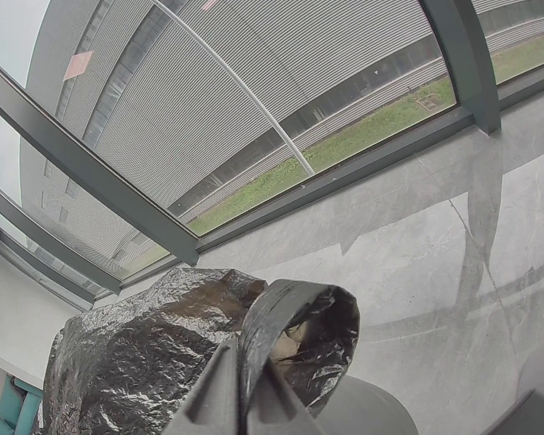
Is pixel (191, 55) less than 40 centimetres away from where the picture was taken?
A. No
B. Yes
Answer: A
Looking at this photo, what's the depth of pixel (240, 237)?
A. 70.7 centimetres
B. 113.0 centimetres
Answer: B
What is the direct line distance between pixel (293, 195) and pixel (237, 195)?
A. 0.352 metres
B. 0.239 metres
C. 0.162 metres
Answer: B
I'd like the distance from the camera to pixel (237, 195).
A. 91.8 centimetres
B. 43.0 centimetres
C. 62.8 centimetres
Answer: A
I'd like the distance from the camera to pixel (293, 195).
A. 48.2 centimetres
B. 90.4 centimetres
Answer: B
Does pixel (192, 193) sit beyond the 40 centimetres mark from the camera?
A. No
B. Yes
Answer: B
